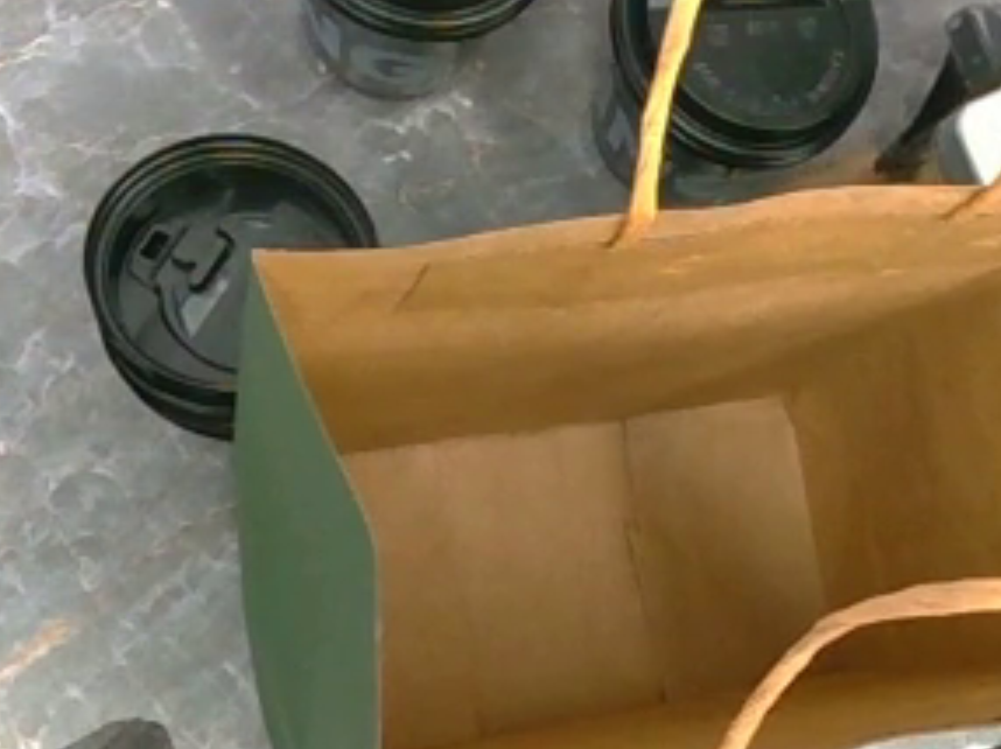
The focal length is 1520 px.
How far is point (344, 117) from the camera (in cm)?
55.0
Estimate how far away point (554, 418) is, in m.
0.53
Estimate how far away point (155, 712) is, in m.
0.51
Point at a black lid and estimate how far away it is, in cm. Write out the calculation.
Location: (225, 197)
Edges: (123, 373), (291, 149)
Apparent size = √((291 - 123)² + (373 - 149)²) = 280 px
Real size ≈ 9.2 cm
Depth = focal length · real size / apparent size = 1520 · 9.2 / 280 = 49.9 cm
